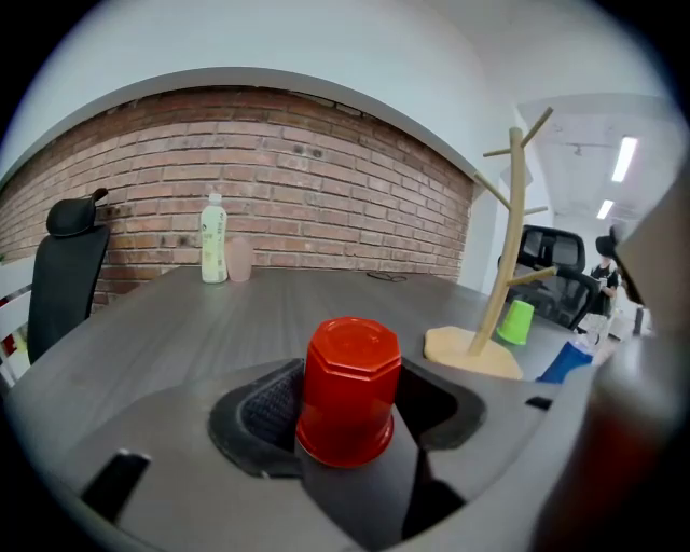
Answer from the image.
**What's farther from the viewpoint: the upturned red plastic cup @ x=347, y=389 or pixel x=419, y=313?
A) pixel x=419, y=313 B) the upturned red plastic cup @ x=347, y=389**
A

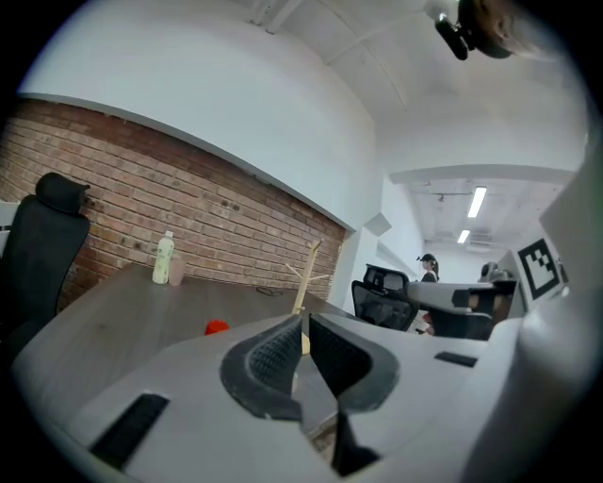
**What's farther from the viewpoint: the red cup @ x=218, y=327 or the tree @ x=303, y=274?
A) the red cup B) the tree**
B

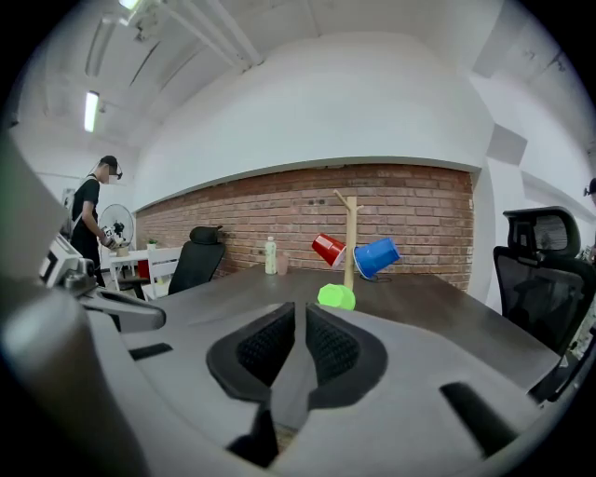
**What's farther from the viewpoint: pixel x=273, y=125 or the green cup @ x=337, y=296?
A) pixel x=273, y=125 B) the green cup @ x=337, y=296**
A

